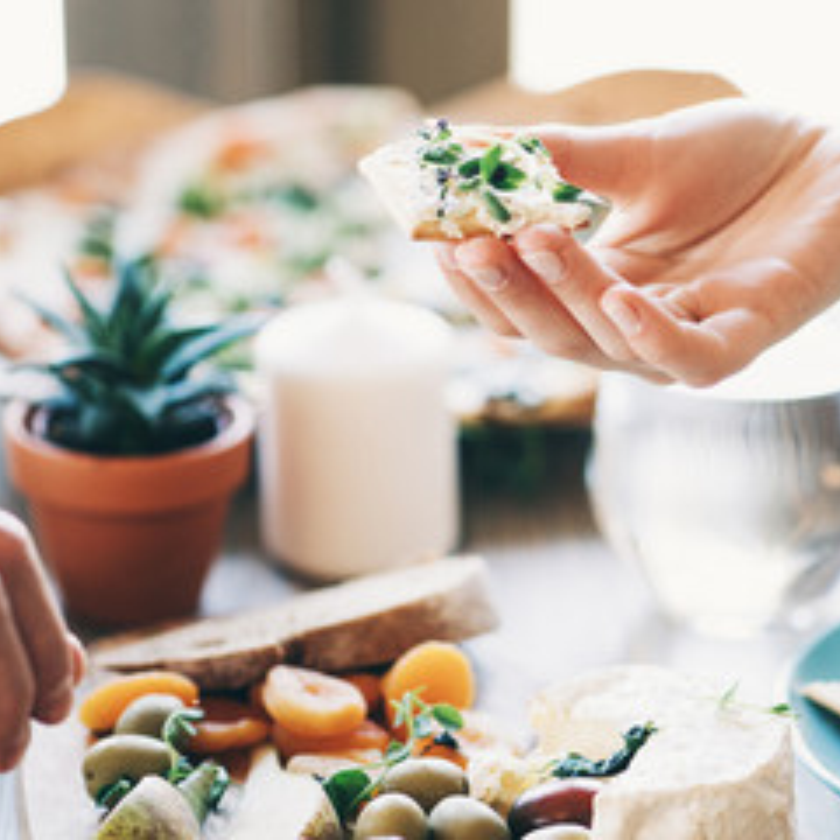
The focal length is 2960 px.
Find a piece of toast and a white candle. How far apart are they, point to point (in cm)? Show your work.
Piece of toast: pixel (320, 628), depth ~ 92.3 cm
White candle: pixel (358, 435), depth ~ 102.1 cm
Difference in the image plane ~ 6.0 cm
Depth difference = 102.1 - 92.3 = 9.8 cm
Total distance = sqrt(difference in the image plane**2 + depth difference**2) = sqrt(6.0**2 + 9.8**2) = 11.5 cm
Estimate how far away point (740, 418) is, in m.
0.942
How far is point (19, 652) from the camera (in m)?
0.771
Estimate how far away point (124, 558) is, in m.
0.978
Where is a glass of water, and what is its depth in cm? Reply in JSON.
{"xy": [747, 477], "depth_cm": 95.0}
